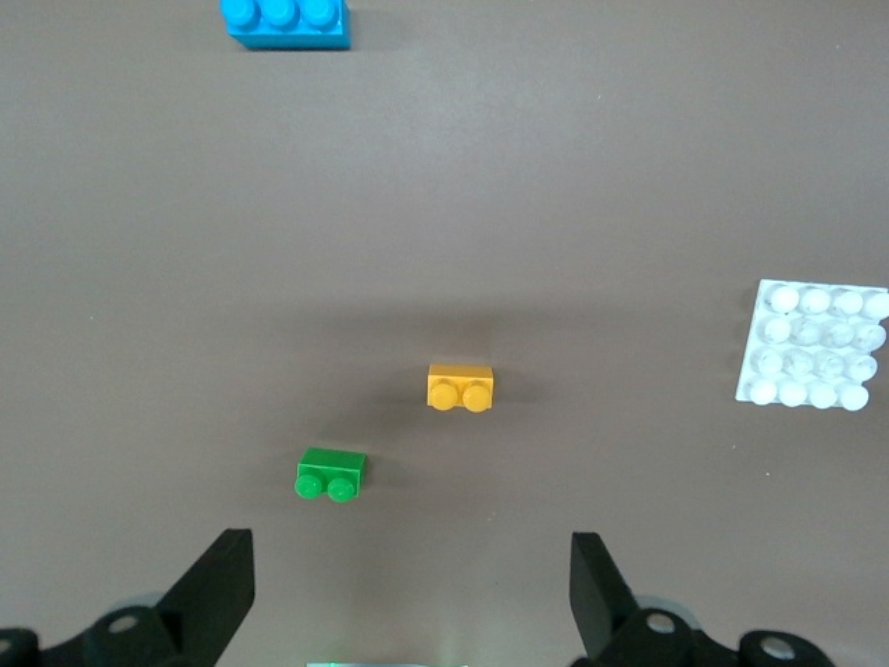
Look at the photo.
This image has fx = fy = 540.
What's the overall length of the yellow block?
0.061 m.
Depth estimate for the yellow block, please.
0.507 m.
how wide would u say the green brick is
0.063 m.
